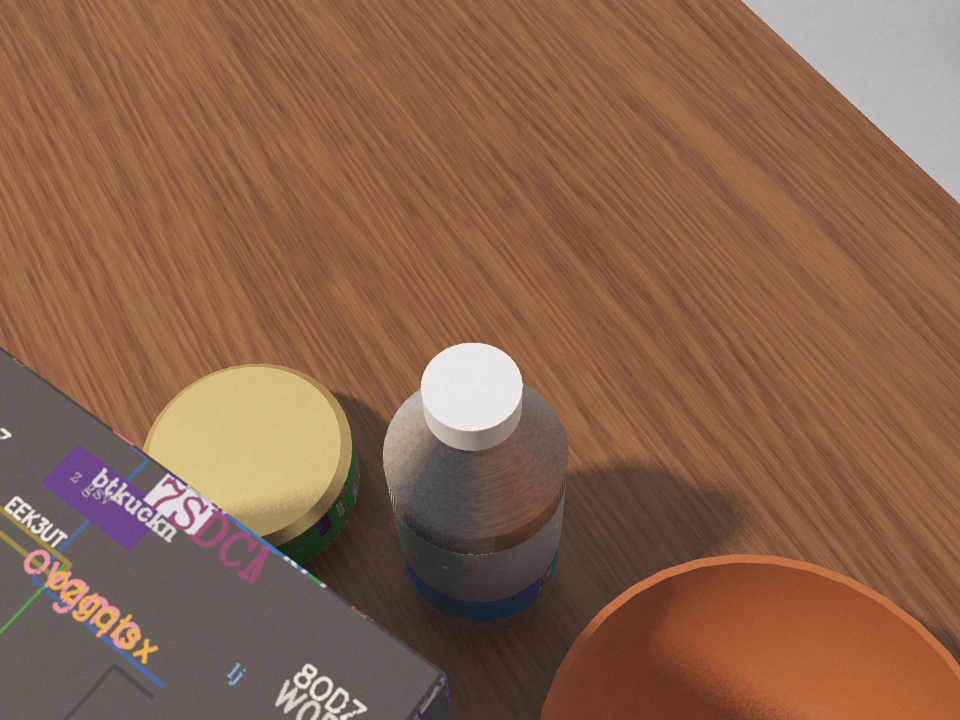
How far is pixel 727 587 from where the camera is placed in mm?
386

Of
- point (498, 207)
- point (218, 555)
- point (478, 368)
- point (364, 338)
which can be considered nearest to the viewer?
point (218, 555)

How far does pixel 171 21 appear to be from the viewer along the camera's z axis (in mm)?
611

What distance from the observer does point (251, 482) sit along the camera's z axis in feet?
1.39

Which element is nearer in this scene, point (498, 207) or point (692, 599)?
point (692, 599)

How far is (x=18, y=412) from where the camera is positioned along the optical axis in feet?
0.77

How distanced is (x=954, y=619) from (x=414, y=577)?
21.3 cm

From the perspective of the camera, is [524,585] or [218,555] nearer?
[218,555]

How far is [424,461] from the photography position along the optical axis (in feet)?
1.10

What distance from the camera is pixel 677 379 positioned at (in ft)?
1.59

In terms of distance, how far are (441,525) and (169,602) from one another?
13.9 centimetres

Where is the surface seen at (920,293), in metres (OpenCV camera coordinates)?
(0.206, -0.031, 0.505)

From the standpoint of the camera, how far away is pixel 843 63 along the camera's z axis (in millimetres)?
1784

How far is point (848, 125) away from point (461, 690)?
349 millimetres

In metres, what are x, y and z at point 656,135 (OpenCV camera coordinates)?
(0.091, -0.116, 0.559)

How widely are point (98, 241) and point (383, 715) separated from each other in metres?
0.39

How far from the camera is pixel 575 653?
359 mm
